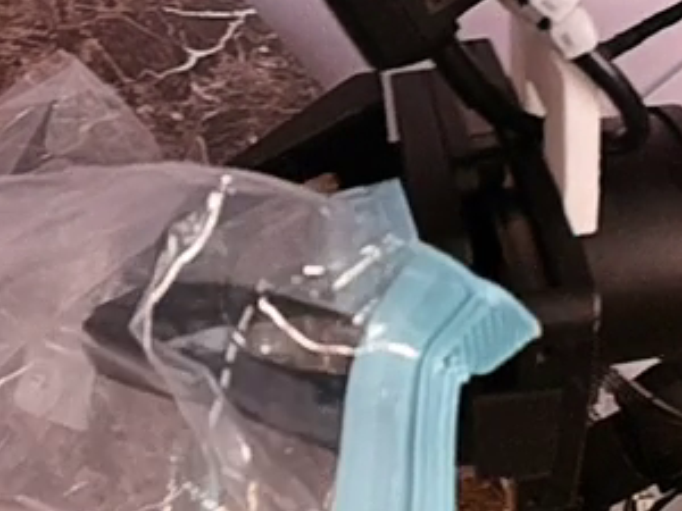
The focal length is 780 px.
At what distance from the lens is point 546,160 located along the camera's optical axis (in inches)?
5.60

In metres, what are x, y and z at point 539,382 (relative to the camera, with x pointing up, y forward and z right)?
(-0.022, 0.127, 0.033)

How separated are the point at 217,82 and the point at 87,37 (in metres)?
0.108

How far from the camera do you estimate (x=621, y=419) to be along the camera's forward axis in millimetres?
502

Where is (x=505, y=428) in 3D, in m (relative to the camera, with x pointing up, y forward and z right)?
(-0.031, 0.135, 0.029)

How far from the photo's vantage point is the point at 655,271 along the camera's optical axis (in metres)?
0.145

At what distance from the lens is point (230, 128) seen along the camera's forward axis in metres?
0.532

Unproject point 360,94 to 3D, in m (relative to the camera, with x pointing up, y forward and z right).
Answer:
(0.037, 0.177, 0.004)

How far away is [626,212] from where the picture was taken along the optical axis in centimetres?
14.5

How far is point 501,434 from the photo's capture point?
0.136 meters

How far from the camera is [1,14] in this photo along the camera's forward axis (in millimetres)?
431

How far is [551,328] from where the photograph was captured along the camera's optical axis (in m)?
0.122

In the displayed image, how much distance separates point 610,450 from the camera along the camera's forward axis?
51.4cm
